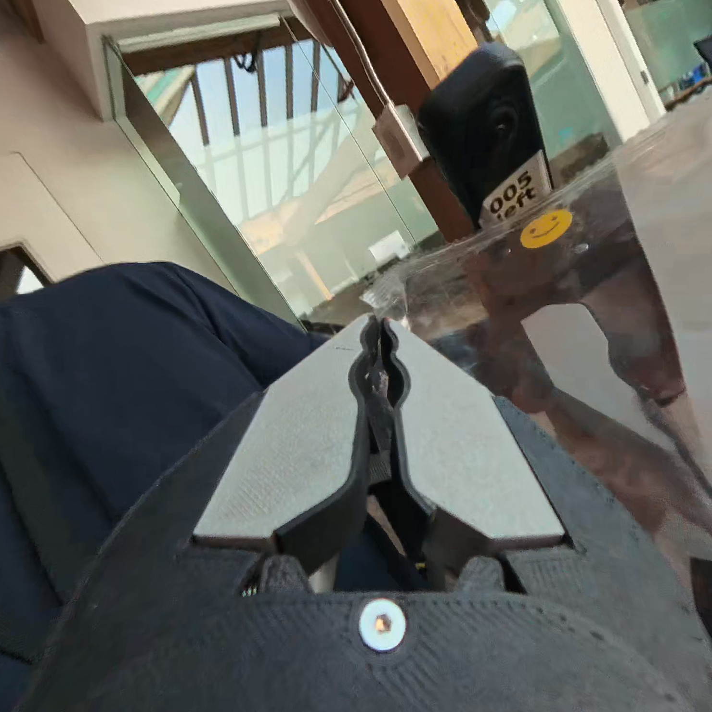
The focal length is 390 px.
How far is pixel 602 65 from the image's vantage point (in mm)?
3705

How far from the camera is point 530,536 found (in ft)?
0.205

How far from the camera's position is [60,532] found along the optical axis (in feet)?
0.797

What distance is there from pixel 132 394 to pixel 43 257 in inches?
93.37

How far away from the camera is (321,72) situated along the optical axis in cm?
300.0

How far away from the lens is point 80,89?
234.7 centimetres

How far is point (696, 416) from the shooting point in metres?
0.071

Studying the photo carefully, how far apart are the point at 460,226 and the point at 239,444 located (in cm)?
82.1

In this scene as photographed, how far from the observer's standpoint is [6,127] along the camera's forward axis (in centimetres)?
217.1

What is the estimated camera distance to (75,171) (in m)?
2.268

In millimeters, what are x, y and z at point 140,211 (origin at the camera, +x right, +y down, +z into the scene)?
(-1250, -846, 2377)

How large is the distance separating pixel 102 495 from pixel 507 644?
0.277 meters

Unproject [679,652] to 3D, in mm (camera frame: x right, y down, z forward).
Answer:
(43, 39, 48)

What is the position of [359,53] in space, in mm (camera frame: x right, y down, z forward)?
(12, -572, 740)

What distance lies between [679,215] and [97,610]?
13.9cm

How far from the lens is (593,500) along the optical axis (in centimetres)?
6.7

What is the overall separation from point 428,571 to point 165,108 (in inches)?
114.68
